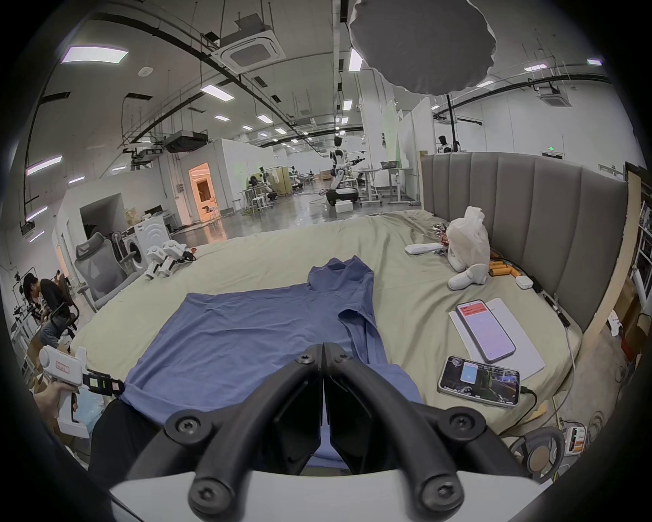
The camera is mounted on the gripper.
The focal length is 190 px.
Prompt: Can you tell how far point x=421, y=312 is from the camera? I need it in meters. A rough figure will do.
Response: 0.38 m.

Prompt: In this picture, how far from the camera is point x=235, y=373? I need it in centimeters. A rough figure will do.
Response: 30 cm.

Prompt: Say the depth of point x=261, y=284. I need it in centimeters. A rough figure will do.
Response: 61 cm.

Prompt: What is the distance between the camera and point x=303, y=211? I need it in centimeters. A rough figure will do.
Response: 428 cm.

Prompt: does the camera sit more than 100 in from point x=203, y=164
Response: Yes.

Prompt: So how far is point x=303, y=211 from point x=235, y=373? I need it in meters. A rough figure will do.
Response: 4.21 m.

